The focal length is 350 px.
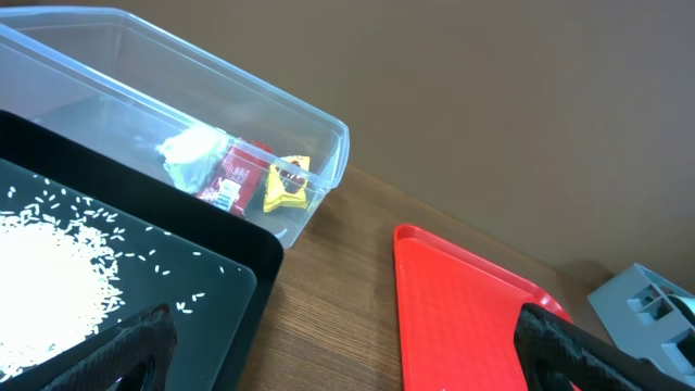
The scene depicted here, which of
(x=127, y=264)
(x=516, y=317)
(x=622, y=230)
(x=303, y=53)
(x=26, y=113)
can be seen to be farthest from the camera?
(x=622, y=230)

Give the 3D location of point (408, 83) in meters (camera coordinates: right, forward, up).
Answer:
(0.094, 0.551, 0.177)

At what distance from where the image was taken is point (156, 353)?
3.42 inches

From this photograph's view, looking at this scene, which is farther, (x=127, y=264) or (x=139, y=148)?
(x=139, y=148)

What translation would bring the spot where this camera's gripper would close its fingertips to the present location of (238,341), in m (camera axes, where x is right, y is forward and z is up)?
(-0.079, 0.160, -0.072)

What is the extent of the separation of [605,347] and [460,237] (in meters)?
0.557

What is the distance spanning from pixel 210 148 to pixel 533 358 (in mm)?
280

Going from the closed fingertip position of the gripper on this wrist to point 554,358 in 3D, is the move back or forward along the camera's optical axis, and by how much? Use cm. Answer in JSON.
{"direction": "back", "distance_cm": 1.7}

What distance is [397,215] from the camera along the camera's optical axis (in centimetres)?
55.5

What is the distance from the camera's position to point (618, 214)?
0.628 m

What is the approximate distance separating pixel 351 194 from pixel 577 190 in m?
0.403

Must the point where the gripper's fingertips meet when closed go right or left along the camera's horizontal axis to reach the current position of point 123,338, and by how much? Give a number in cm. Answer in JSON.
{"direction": "left", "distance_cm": 4.7}

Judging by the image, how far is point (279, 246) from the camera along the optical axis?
30.1cm

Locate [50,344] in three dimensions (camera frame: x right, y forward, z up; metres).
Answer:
(-0.171, 0.201, -0.085)

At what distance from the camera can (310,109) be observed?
453 millimetres

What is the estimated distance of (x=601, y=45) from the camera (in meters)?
0.501

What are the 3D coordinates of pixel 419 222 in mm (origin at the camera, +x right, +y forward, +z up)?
(116, 574, -42)

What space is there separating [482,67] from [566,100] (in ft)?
0.468

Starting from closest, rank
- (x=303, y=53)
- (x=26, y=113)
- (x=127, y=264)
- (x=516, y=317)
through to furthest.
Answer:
(x=127, y=264) < (x=26, y=113) < (x=516, y=317) < (x=303, y=53)

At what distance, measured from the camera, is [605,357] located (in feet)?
0.214

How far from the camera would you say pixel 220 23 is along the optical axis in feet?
1.751

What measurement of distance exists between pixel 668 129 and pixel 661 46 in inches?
5.31

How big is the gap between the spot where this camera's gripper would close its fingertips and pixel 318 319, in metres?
0.234

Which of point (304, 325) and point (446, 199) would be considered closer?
point (304, 325)

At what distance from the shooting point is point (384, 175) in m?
0.631

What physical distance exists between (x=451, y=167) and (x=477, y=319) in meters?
0.273

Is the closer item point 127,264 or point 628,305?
point 127,264
